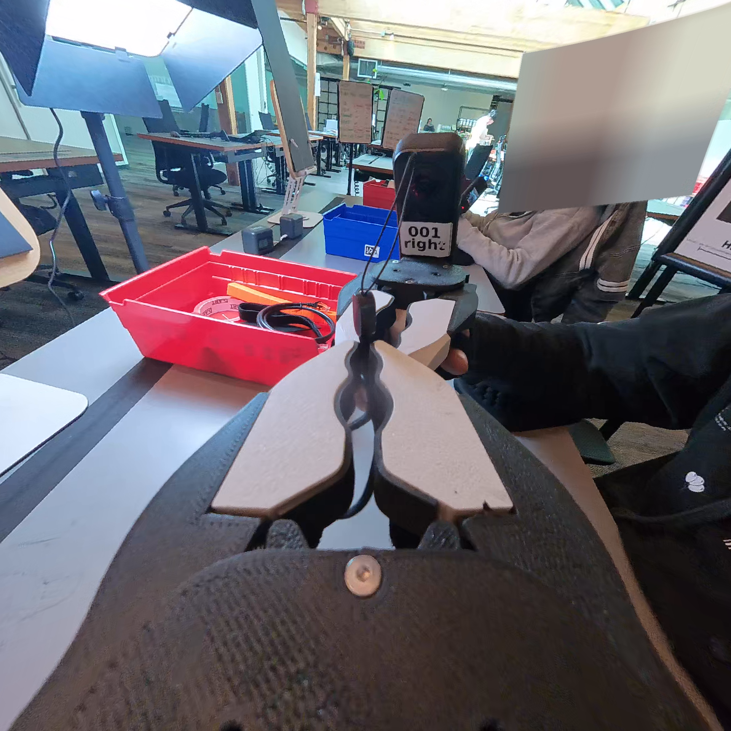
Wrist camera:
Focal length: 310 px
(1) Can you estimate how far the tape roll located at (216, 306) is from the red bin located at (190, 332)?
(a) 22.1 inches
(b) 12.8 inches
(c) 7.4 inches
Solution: c
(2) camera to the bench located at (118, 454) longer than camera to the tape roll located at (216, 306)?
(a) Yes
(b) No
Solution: b
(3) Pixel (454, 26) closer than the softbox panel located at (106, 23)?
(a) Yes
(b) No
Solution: b
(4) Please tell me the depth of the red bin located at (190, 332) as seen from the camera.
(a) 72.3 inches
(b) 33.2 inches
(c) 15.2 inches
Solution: c
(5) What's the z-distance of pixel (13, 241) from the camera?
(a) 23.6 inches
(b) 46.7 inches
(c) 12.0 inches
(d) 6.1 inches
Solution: c
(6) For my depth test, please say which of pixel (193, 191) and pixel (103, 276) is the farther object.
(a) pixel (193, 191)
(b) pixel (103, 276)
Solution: a
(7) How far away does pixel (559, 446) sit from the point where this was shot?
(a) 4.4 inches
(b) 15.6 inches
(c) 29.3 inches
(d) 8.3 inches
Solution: b
